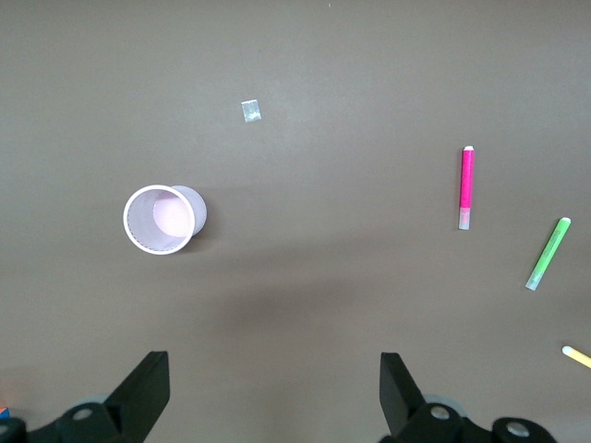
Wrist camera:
measured depth of the point at (x=461, y=273) (inches): 23.1
the point at (x=269, y=99) observed depth (inches): 20.8
the point at (x=133, y=172) depth estimate (inches): 21.1
distance from the point at (x=133, y=172) to the point at (x=41, y=48) (inches): 8.2
Distance (the point at (x=338, y=413), the point at (x=319, y=375)) (inches): 3.2
distance camera to the point at (x=338, y=413) (inches): 24.2
dist the point at (x=152, y=116) to the point at (x=461, y=273) (inches): 21.4
